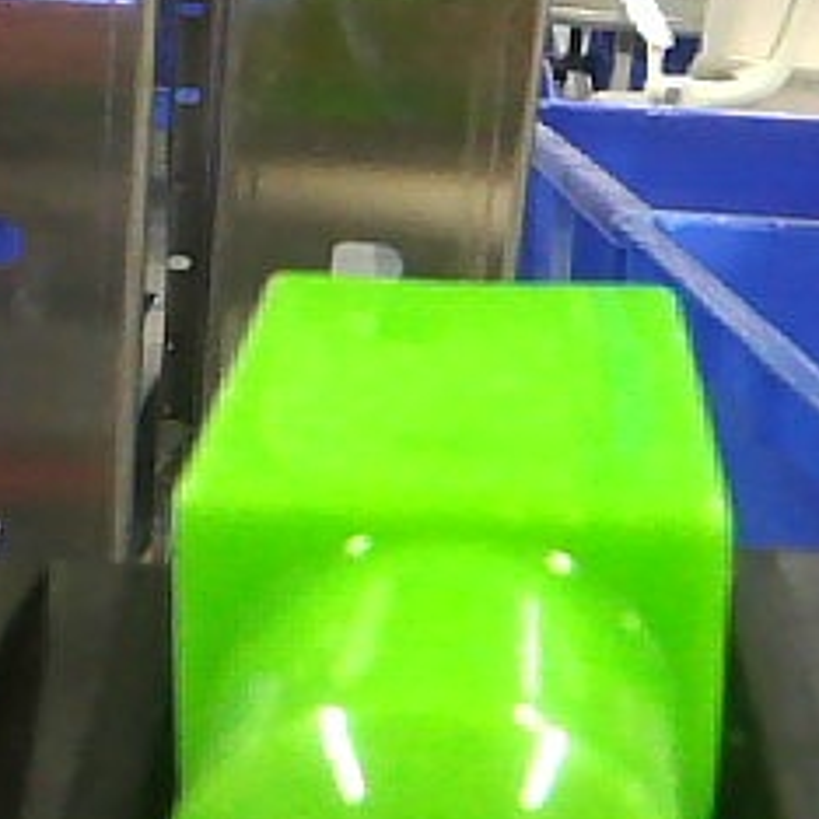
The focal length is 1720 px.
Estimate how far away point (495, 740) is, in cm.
8.8
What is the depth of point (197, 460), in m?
0.102
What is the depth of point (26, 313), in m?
0.255
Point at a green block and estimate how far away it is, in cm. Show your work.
Position in the image: (453, 516)
Endpoints: (179, 675), (717, 707)
Span in the image = sqrt((717 - 179)^2 + (707 - 675)^2) = 539 px
Physical span: about 3.1 cm
Depth = focal length * physical span / span in the image = 1720 * 3.1 / 539 = 9.9 cm
